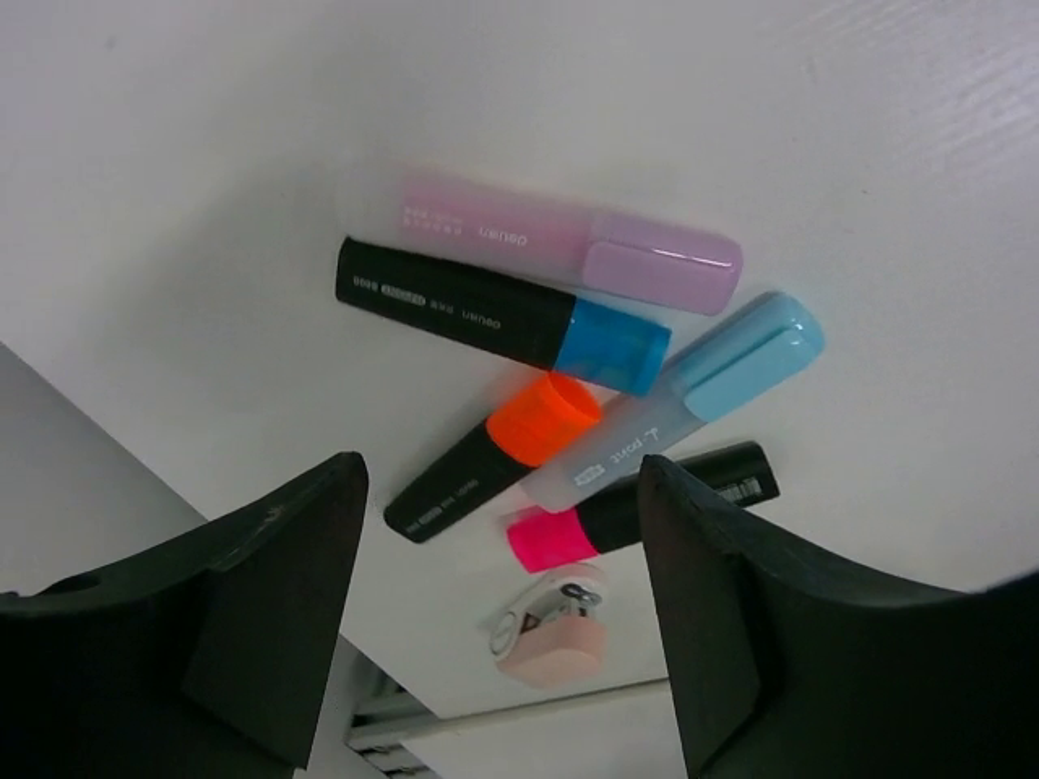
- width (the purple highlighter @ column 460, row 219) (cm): 2.2
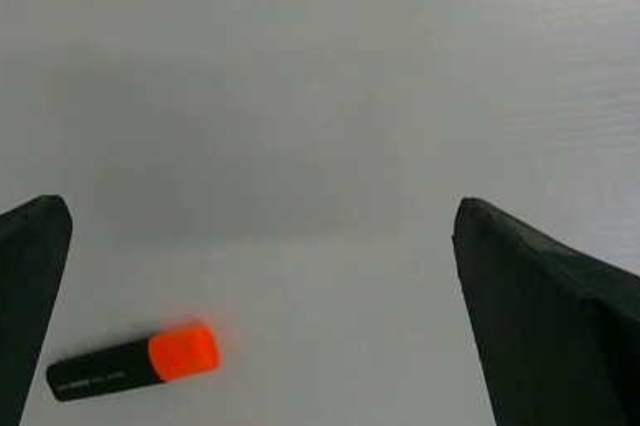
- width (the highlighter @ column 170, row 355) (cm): 2.5
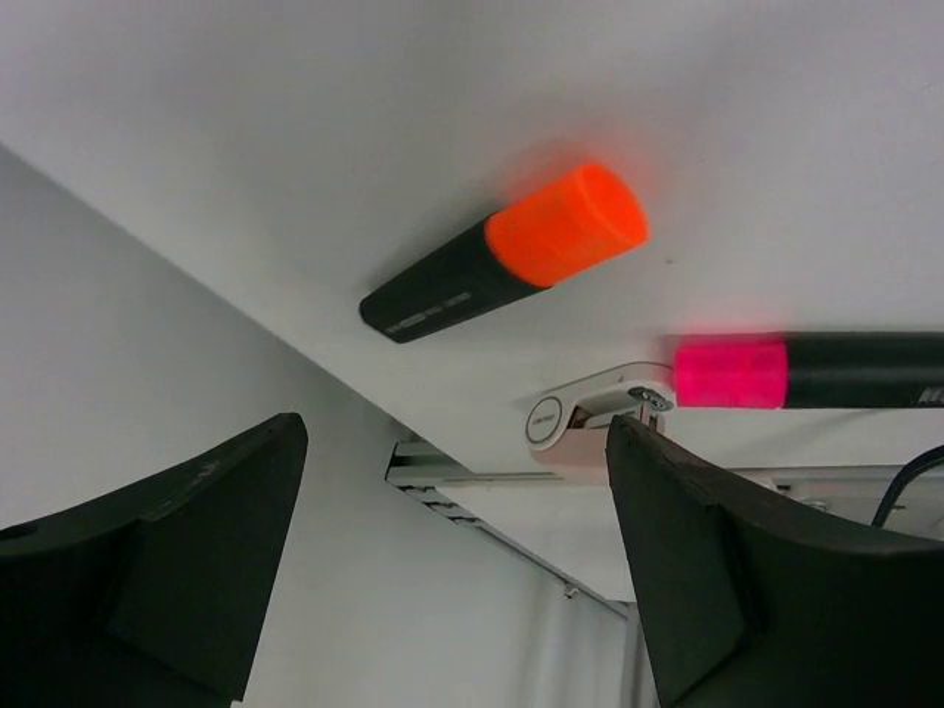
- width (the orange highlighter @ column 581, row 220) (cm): 2.4
